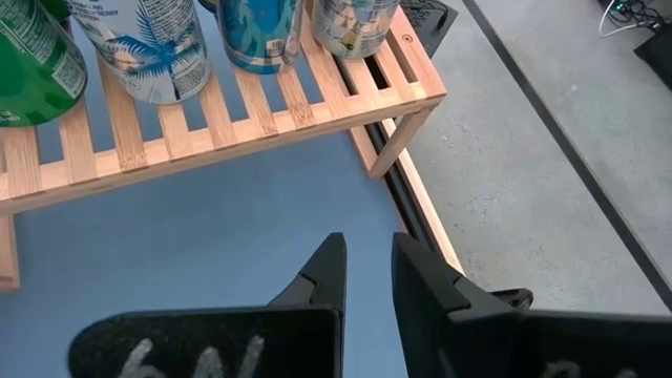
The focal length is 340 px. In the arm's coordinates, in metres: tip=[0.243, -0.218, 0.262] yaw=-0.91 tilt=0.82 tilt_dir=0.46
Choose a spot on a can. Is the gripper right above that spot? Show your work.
Can: at (43, 68)
Where the gripper would land: (297, 317)
Error right in the picture ≈ -0.153 m
Error up in the picture ≈ 0.097 m
Picture right, in the arm's axes = (cos(yaw), sin(yaw)) = (cos(-0.91), sin(-0.91)) = (0.614, -0.790)
Picture up, in the arm's axes = (-sin(yaw), cos(yaw)) = (0.790, 0.614)
Move = error right * picture right + error up * picture up = -0.153 * (0.614, -0.790) + 0.097 * (0.790, 0.614) = (-0.017, 0.180) m
Goal = tip + move = (0.243, -0.218) + (-0.017, 0.180) = (0.226, -0.038) m
Length of the move = sqrt((-0.017)^2 + 0.180^2) = 0.181 m
Lined up (within 0.02 m)? 0.181 >= 0.02, so no
